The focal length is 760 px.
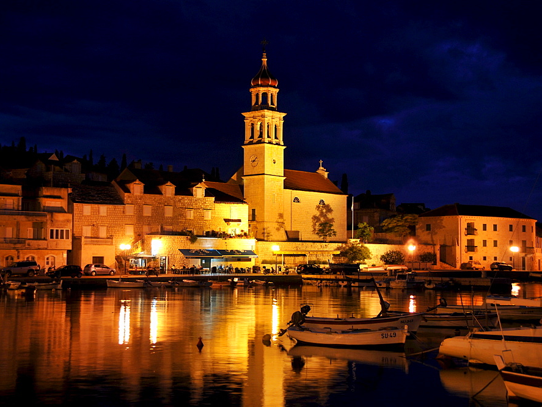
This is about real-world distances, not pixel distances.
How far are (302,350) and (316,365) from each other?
3046 mm

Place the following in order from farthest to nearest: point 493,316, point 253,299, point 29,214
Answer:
point 29,214 → point 253,299 → point 493,316

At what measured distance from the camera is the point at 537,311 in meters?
40.3

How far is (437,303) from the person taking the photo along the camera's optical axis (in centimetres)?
5523

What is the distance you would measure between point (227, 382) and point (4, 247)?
157 feet

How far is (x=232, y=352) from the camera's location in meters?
28.7

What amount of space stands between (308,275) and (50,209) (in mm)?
27359

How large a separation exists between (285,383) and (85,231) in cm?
5080

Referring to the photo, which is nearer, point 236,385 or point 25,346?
point 236,385

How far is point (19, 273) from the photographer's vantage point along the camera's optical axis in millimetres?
63801

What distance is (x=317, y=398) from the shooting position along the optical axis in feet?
70.3

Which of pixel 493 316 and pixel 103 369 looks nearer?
pixel 103 369

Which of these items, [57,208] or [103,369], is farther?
[57,208]

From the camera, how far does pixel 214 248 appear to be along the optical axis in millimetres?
78855

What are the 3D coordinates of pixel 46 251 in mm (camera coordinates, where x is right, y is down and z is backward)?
(-20152, 4284, -68067)

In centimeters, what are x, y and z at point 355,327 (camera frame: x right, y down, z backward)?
(340, 501, -3076)

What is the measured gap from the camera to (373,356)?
92.4 ft

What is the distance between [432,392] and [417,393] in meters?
0.47

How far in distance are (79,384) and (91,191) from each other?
52.4 meters

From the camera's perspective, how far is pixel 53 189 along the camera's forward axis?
69384 mm

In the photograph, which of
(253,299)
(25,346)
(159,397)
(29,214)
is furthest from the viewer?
(29,214)

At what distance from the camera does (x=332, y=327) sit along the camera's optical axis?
31121 millimetres

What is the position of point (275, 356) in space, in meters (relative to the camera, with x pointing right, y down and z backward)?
(0.16, 5.64, -28.10)
